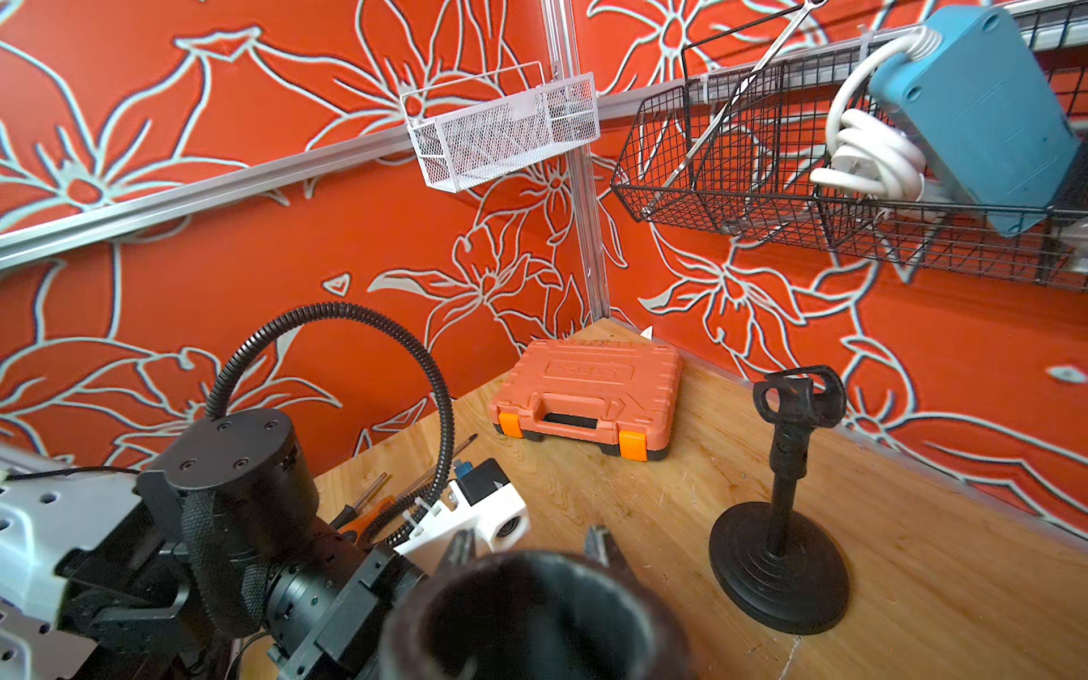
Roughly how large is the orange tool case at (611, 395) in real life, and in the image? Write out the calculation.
True size ≈ 26.7 cm
Edge pixels: (506, 378), (674, 406)
Size in the image = √((674 − 506)² + (406 − 378)²) = 170 px
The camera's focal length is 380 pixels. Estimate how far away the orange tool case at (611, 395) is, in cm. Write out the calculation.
Distance from the camera = focal length × true size ÷ size in the image = 380 × 26.7 ÷ 170 = 59.7 cm
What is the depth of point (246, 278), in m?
0.55
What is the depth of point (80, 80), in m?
0.42
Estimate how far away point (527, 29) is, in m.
0.64
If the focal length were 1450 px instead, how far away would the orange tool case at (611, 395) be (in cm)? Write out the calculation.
Distance from the camera = focal length × true size ÷ size in the image = 1450 × 26.7 ÷ 170 = 227.7 cm
